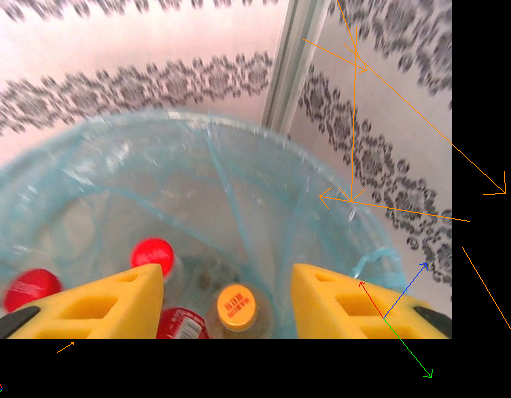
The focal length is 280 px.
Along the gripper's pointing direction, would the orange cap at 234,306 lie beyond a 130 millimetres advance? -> no
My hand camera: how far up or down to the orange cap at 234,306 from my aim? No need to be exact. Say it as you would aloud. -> down by one hundred seven millimetres
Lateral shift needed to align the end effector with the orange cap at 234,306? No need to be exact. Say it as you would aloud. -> right by six millimetres
